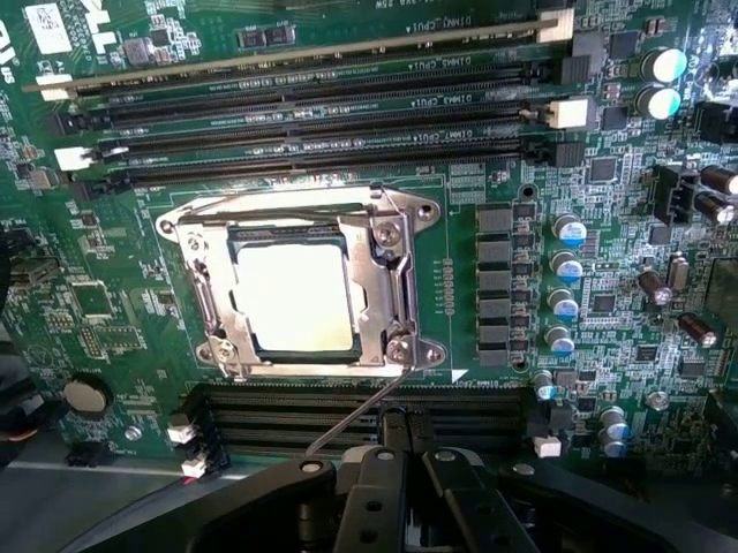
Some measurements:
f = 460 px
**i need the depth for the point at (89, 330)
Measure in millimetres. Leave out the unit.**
196

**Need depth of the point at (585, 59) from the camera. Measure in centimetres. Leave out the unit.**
10.9

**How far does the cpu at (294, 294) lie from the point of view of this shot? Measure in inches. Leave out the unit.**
6.4

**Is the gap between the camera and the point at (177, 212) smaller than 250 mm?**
yep

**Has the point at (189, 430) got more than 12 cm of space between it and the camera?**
yep

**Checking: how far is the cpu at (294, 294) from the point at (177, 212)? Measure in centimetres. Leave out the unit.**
5.2

